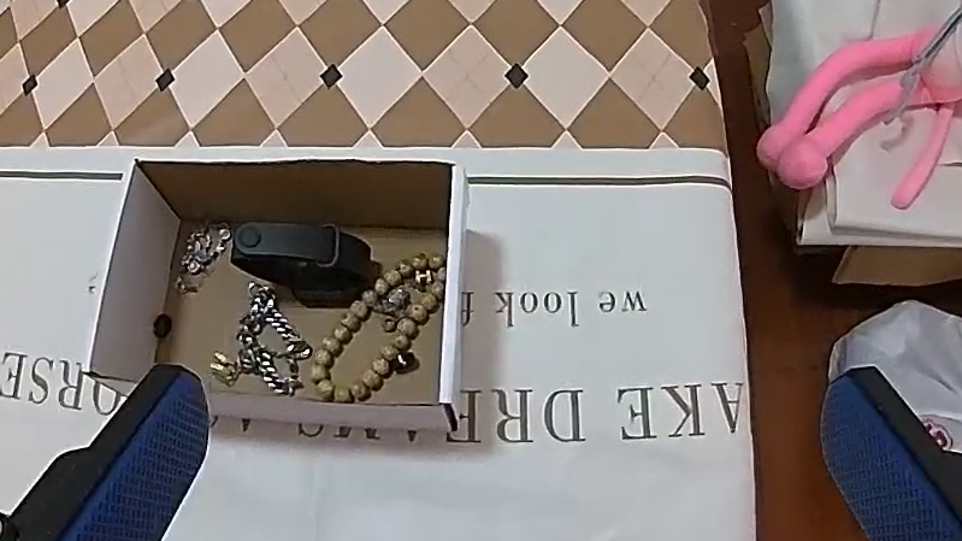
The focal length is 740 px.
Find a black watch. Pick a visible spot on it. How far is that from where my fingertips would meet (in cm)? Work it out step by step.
Where the fingertips would meet: at (519, 365), depth ≈ 12.9 cm
Black watch: at (291, 252), depth ≈ 35.2 cm
Ahead = object depth - fingertip depth = 35.2 - 12.9 = 22.3 cm
Right of the fingertips ≈ -11.0 cm
Down from the fingertips ≈ 0.9 cm
Straight-line distance = √(ahead² + right² + down²) = √(22.3² + (-11.0)² + 0.9²) = 24.9 cm
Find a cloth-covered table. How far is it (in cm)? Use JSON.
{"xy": [605, 342], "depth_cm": 38.7}
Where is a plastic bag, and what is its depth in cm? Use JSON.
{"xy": [954, 378], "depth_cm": 66.2}
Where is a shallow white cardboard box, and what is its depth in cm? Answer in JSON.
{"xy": [123, 270], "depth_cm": 34.1}
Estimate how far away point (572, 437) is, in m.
0.361
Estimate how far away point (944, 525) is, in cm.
7.1
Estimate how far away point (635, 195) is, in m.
0.432
